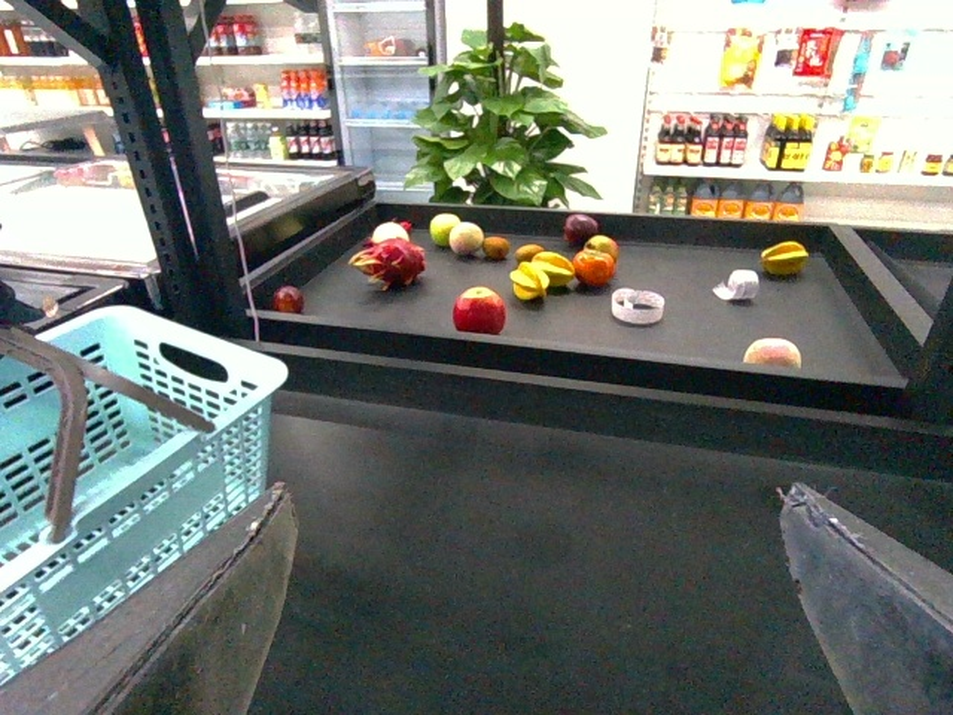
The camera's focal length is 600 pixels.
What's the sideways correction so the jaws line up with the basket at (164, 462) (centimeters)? left by 24.3 cm
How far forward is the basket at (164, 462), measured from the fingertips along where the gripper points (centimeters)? ~26.9 cm
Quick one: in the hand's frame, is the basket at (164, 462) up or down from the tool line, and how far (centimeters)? down by 21.5 cm
